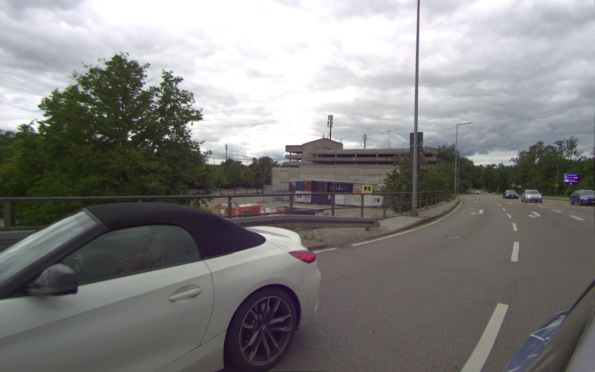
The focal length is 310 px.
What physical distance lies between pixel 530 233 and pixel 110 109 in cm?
1820

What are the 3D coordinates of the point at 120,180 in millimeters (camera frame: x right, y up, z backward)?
(-9677, 99, -17180)

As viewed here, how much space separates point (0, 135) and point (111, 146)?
82545mm

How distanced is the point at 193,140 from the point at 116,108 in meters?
5.53

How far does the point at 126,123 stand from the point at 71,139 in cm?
329

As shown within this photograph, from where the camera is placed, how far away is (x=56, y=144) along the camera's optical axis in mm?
14302

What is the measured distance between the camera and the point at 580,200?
1179 inches

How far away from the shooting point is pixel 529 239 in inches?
357

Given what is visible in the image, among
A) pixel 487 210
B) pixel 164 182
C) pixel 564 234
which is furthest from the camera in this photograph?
pixel 487 210

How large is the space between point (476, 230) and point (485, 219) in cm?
443

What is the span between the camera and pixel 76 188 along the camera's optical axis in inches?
526

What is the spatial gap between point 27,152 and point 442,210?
25714mm

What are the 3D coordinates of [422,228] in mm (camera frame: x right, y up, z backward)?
(4716, -1616, -11238)

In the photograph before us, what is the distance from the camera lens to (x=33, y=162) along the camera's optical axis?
1980 centimetres

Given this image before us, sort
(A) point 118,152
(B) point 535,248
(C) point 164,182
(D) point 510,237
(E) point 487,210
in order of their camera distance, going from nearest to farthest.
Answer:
(B) point 535,248 → (D) point 510,237 → (A) point 118,152 → (C) point 164,182 → (E) point 487,210

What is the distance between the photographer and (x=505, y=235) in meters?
9.64

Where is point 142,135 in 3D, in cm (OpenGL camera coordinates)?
(-861, 260, -1754)

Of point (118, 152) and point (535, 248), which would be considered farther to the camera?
point (118, 152)

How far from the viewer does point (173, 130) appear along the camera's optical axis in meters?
19.3

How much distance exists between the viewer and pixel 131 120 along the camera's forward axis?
53.3 ft

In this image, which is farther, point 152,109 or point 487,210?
point 487,210

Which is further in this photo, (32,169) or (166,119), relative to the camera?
(32,169)

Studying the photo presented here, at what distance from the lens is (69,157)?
13820mm
